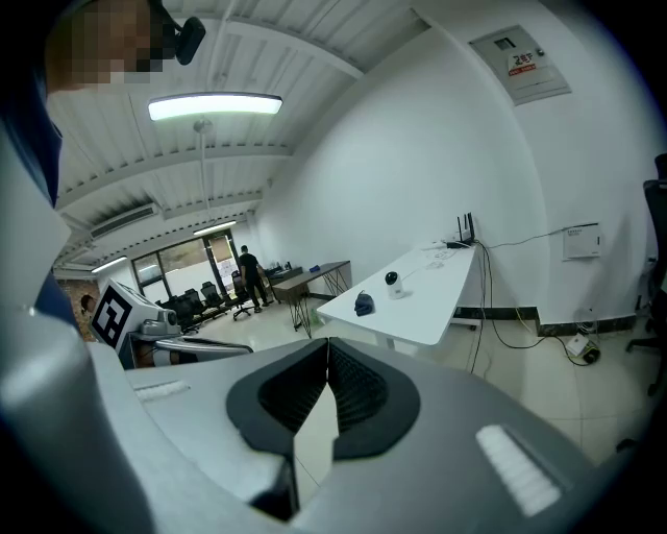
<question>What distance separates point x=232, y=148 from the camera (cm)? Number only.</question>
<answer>173.8</answer>
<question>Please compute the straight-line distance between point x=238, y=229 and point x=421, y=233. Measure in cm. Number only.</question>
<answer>464.9</answer>
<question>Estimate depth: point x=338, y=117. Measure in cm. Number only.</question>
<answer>147.9</answer>
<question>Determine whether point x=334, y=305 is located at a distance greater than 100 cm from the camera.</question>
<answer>no</answer>
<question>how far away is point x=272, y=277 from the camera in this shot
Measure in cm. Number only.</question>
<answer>335.6</answer>
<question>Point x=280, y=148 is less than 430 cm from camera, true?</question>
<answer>yes</answer>
